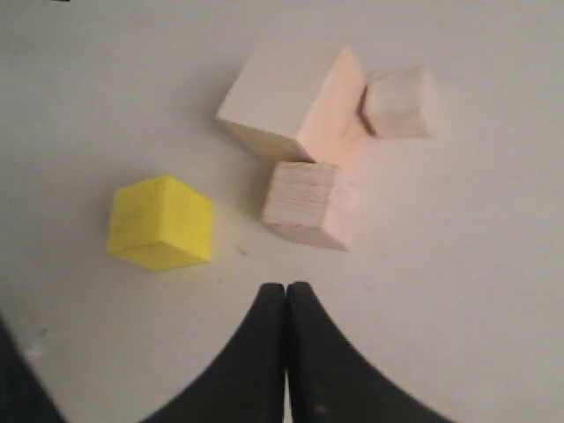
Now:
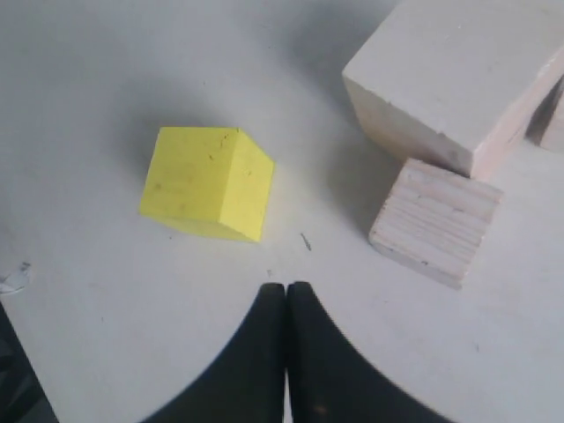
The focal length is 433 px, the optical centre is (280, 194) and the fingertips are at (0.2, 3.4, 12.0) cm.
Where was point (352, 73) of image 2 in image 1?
[226, 115]
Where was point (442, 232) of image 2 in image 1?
[305, 202]
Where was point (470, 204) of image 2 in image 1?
[318, 179]
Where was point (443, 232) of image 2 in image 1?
[305, 202]
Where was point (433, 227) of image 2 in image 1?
[299, 201]
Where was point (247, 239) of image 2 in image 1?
[198, 259]
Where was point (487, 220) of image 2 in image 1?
[331, 185]
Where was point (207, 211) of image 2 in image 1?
[152, 235]
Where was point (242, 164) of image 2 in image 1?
[175, 199]
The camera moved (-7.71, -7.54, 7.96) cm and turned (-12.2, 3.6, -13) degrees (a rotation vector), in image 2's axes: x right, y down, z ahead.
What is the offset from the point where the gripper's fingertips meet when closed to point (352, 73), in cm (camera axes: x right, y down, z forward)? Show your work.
In image 1: (226, 115)
Lens distortion: small
Corrected for the turn = (226, 115) rotated by (12.2, -3.6, 13) degrees = (225, -1)
Shift in x = 225 - 352 = -127 px
Pixels from centre = 225 - 280 = -55 px
Depth = (focal length * move right - pixels from centre * move ahead) / shift = (433 * (-7.71) - (-55) * 7.96) / (-127) = (-3338.43 - (-437.8)) / (-127) = -2900.63 / (-127) = 22.8 cm
Right of the camera = (x - centre x) * depth / focal length = (352 - 280) * 22.8 / 433 = 3.8 cm
Down from the camera = (y - centre y) * depth / focal length = (73 - 194) * 22.8 / 433 = -6.4 cm
Offset = (right, down, depth) - fingertips = (3.8, -6.4, 22.8) - (0.2, 3.4, 12.0) = (3.6, -9.8, 10.8) cm
Between the fingers? no
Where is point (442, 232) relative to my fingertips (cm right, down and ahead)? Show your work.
In image 1: (305, 202)
Lens distortion: small
Corrected for the turn = (305, 202) rotated by (12.2, -3.6, 13) degrees = (286, 112)
Shift in x = 286 - 442 = -156 px
Pixels from centre = 286 - 280 = 6 px
Depth = (focal length * move right - pixels from centre * move ahead) / shift = (433 * (-7.71) - 6 * 7.96) / (-156) = (-3338.43 - 47.76) / (-156) = -3386.19 / (-156) = 21.7 cm
Right of the camera = (x - centre x) * depth / focal length = (442 - 280) * 21.7 / 433 = 8.1 cm
Down from the camera = (y - centre y) * depth / focal length = (232 - 194) * 21.7 / 433 = 1.9 cm
Offset = (right, down, depth) - fingertips = (8.1, 1.9, 21.7) - (0.2, 3.4, 12.0) = (7.9, -1.5, 9.7) cm
Between the fingers? no
